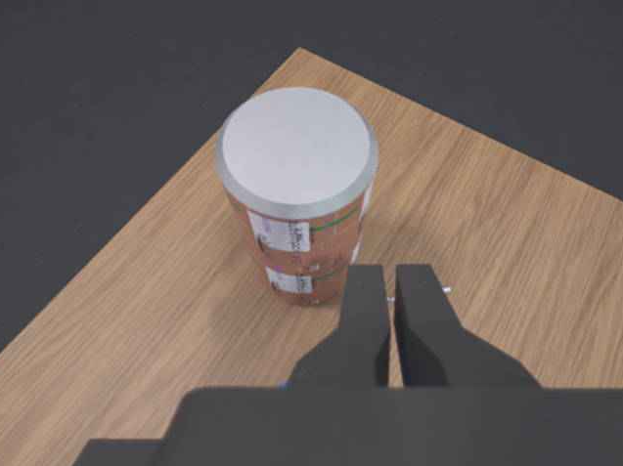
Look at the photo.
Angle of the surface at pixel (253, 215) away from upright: 0 degrees
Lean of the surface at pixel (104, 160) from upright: 90 degrees
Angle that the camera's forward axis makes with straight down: 26 degrees
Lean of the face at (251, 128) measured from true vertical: 90 degrees
